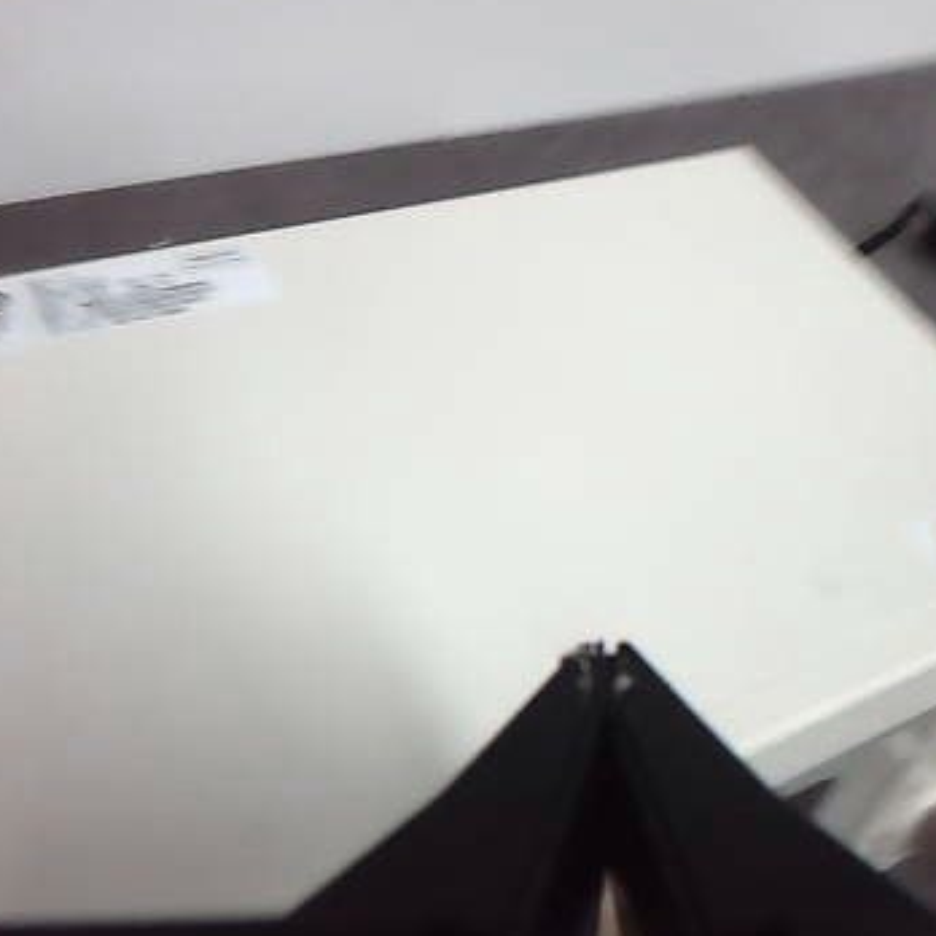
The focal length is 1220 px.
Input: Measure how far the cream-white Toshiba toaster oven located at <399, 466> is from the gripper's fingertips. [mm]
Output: 196
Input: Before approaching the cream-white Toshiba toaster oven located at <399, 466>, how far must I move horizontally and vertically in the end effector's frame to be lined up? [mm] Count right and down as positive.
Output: [-53, 45]
